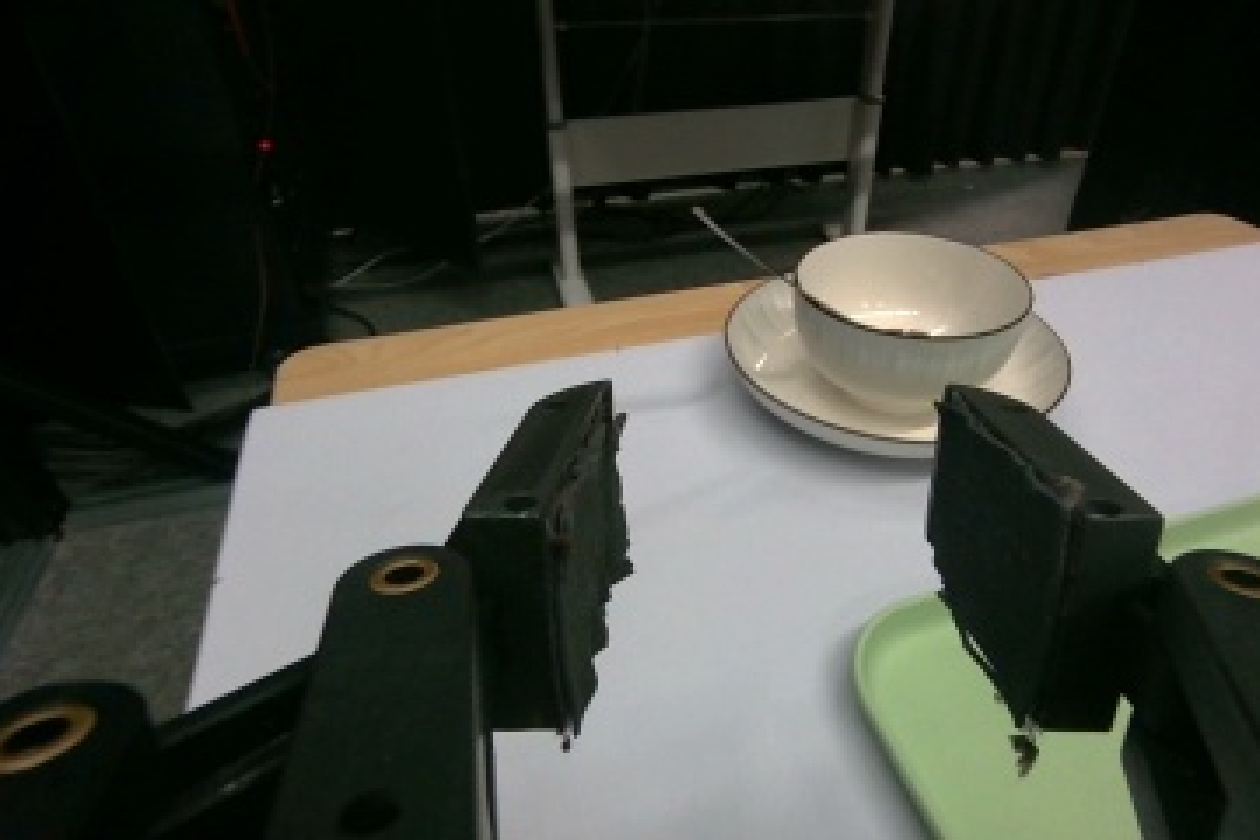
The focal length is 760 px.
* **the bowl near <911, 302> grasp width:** 112 mm
